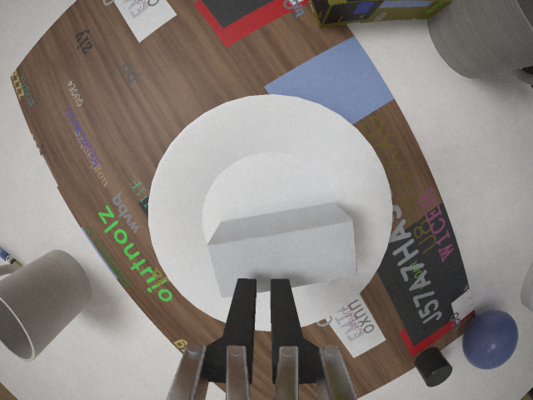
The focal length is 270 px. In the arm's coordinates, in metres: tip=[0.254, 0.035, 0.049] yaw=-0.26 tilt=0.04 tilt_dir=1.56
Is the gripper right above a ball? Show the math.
Ball: pixel (490, 339)
Spot straight below the gripper: (263, 278)
Offset right in the picture ≈ 0.215 m
Offset up in the picture ≈ -0.090 m
Picture right, in the arm's axes = (cos(yaw), sin(yaw)) = (cos(-0.26), sin(-0.26)) = (0.966, -0.257)
Picture up, in the arm's axes = (-sin(yaw), cos(yaw)) = (0.257, 0.966)
Move = offset right × picture right + offset up × picture up = 0.215 × (0.966, -0.257) + (-0.090) × (0.257, 0.966) = (0.185, -0.142) m
Target = tip + move = (0.254, 0.035) + (0.185, -0.142) = (0.439, -0.107) m
Length of the move = √(0.185² + (-0.142)²) = 0.233 m
Lined up (within 0.02 m)? 0.233 ≥ 0.02, so no
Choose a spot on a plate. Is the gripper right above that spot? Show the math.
Plate: pixel (261, 178)
Spot straight below the gripper: (263, 278)
Offset right in the picture ≈ -0.003 m
Offset up in the picture ≈ 0.050 m
Picture right, in the arm's axes = (cos(yaw), sin(yaw)) = (cos(-0.26), sin(-0.26)) = (0.966, -0.257)
Picture up, in the arm's axes = (-sin(yaw), cos(yaw)) = (0.257, 0.966)
Move = offset right × picture right + offset up × picture up = -0.003 × (0.966, -0.257) + 0.050 × (0.257, 0.966) = (0.010, 0.049) m
Target = tip + move = (0.254, 0.035) + (0.010, 0.049) = (0.264, 0.084) m
Length of the move = √(0.010² + 0.049²) = 0.050 m
Lined up (within 0.02 m)? 0.050 ≥ 0.02, so no
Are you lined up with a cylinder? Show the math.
Cylinder: pixel (433, 367)
Spot straight below the gripper: (263, 278)
Offset right in the picture ≈ 0.172 m
Offset up in the picture ≈ -0.131 m
Picture right, in the arm's axes = (cos(yaw), sin(yaw)) = (cos(-0.26), sin(-0.26)) = (0.966, -0.257)
Picture up, in the arm's axes = (-sin(yaw), cos(yaw)) = (0.257, 0.966)
Move = offset right × picture right + offset up × picture up = 0.172 × (0.966, -0.257) + (-0.131) × (0.257, 0.966) = (0.132, -0.171) m
Target = tip + move = (0.254, 0.035) + (0.132, -0.171) = (0.386, -0.136) m
Length of the move = √(0.132² + (-0.171)²) = 0.216 m
Lined up (within 0.02 m)? 0.216 ≥ 0.02, so no
